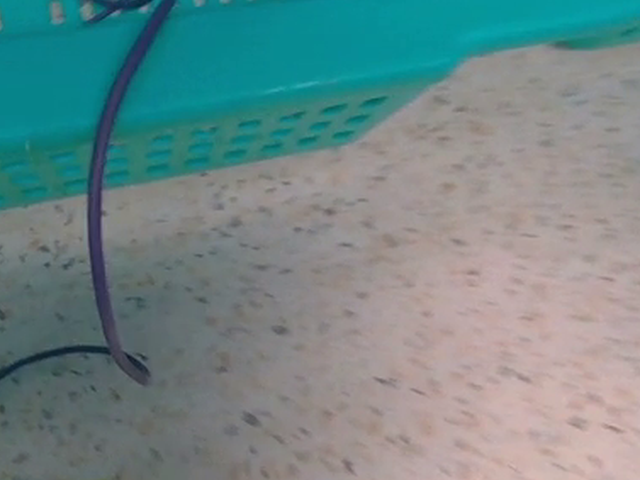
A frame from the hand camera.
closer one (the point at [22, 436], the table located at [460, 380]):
The point at [22, 436].
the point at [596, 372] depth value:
7.9 in.
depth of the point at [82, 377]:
6.8 in.
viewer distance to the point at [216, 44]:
3.7 in.
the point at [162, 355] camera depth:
7.1 in.
